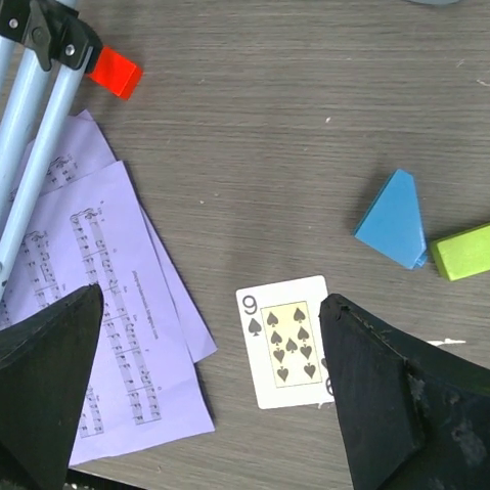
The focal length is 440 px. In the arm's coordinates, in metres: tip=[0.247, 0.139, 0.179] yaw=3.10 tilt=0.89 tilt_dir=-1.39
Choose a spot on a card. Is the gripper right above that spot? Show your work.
Card: pixel (279, 306)
Spot straight below the gripper: (274, 266)
Offset right in the image ≈ 0.003 m
Offset up in the image ≈ -0.028 m
Image right, in the arm's axes = (cos(yaw), sin(yaw)) = (cos(3.10), sin(3.10)) = (-0.999, 0.042)
Image up, in the arm's axes = (-sin(yaw), cos(yaw)) = (-0.042, -0.999)
Move = offset right × image right + offset up × image up = 0.003 × (-0.999, 0.042) + (-0.028) × (-0.042, -0.999) = (-0.002, 0.028) m
Target = tip + move = (0.247, 0.139) + (-0.002, 0.028) = (0.245, 0.167) m
Length of the move = √((-0.002)² + 0.028²) = 0.028 m
Lined up (within 0.02 m)? 0.028 ≥ 0.02, so no
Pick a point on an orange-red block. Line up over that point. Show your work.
Orange-red block: pixel (117, 72)
Spot straight below the gripper: (274, 266)
Offset right in the image ≈ -0.112 m
Offset up in the image ≈ 0.138 m
Image right, in the arm's axes = (cos(yaw), sin(yaw)) = (cos(3.10), sin(3.10)) = (-0.999, 0.042)
Image up, in the arm's axes = (-sin(yaw), cos(yaw)) = (-0.042, -0.999)
Move = offset right × image right + offset up × image up = -0.112 × (-0.999, 0.042) + 0.138 × (-0.042, -0.999) = (0.106, -0.143) m
Target = tip + move = (0.247, 0.139) + (0.106, -0.143) = (0.353, -0.004) m
Length of the move = √(0.106² + (-0.143)²) = 0.178 m
Lined up before moving (within 0.02 m)? 0.178 ≥ 0.02, so no
